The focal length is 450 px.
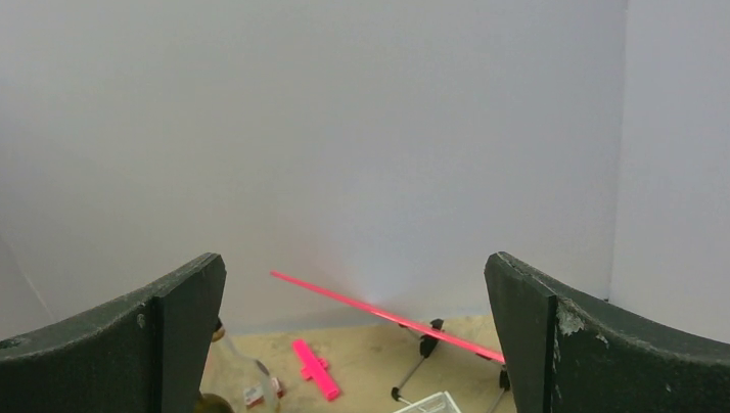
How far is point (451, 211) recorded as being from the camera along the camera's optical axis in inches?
30.71

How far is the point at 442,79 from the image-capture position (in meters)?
0.680

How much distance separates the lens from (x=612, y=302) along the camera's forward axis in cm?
80.7

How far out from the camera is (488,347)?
0.798 meters

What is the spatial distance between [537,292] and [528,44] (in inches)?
24.73

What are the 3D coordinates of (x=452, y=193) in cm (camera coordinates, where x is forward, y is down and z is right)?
(76.5, -2.2, 14.9)

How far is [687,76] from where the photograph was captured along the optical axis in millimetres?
508

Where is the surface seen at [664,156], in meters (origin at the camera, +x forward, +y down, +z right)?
(0.576, -0.064, 0.386)

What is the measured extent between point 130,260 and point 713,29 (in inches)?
39.01

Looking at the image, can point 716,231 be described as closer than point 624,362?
No

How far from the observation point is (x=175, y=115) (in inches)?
29.37

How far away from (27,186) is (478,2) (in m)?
0.877

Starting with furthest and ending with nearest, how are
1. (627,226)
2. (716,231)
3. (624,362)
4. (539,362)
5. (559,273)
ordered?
(559,273) > (627,226) > (716,231) > (539,362) > (624,362)

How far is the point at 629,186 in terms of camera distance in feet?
2.272

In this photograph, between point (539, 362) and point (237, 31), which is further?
point (237, 31)

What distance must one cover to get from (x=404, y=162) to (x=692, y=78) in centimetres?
39.6

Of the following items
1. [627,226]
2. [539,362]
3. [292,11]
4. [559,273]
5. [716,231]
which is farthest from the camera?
[559,273]

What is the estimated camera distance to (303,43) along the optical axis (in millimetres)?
675

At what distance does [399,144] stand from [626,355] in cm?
67.4

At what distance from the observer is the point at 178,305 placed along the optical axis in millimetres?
111

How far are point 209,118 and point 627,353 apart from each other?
75.7cm

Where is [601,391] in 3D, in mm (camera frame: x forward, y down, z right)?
(80, 34, 43)
